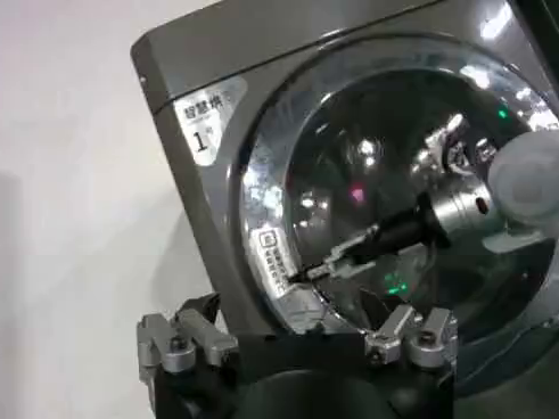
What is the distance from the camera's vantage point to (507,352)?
612 mm

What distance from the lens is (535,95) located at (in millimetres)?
623

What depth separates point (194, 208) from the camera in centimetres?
62.6

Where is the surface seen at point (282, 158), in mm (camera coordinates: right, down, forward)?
(5, -81, 603)

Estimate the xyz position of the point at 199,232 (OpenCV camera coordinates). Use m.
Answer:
(-0.132, 0.039, 0.621)

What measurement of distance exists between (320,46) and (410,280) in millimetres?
423

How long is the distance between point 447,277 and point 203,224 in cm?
41.3

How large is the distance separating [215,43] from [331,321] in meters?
0.507

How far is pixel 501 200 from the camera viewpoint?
14.66 inches

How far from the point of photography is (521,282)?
0.616m

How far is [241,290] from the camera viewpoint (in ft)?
1.968

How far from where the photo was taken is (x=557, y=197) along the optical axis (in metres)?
0.335

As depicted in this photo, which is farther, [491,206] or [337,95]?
[337,95]

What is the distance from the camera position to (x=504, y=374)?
0.603m

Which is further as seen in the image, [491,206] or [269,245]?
[269,245]

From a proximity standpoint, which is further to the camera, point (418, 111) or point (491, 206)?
point (418, 111)

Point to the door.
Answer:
(412, 194)

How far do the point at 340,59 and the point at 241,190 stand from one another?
0.275 m
